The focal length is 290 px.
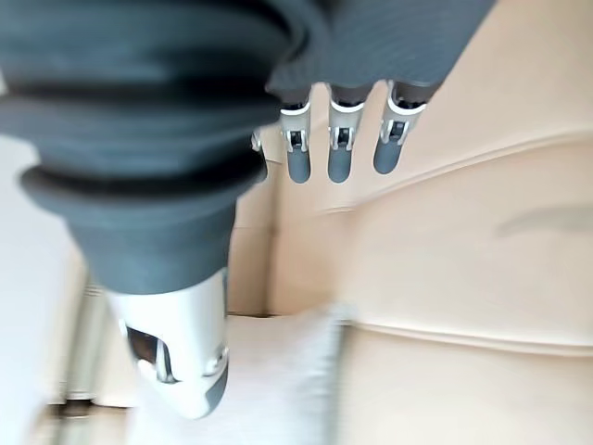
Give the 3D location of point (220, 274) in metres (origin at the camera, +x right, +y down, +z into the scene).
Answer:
(-0.015, 0.009, 0.068)

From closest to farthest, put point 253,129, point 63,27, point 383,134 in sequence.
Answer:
1. point 63,27
2. point 253,129
3. point 383,134

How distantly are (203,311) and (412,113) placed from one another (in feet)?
0.405

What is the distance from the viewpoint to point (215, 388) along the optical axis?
84mm

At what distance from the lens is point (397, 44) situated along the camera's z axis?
0.214ft

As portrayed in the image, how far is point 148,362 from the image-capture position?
73 mm

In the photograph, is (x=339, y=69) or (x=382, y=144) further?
(x=382, y=144)

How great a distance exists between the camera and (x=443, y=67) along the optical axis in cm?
7.6

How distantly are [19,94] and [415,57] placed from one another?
0.079m

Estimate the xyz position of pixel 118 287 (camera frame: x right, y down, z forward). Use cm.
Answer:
(-3.4, 1.0, 6.1)

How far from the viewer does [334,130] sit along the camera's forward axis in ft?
0.548

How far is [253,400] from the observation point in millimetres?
448

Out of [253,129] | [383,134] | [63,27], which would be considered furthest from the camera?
[383,134]

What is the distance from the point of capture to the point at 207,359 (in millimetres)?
76

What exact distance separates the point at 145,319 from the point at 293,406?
42.2 cm

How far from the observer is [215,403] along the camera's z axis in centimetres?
8.8

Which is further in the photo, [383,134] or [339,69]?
[383,134]

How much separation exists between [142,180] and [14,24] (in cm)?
2.5

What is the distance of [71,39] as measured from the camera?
0.038 metres

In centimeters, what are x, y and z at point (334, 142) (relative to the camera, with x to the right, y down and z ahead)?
(3.0, -5.7, 17.6)

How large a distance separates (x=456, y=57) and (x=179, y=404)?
0.390 feet

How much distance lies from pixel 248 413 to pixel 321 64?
19.15 inches

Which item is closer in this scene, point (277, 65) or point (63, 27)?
point (63, 27)
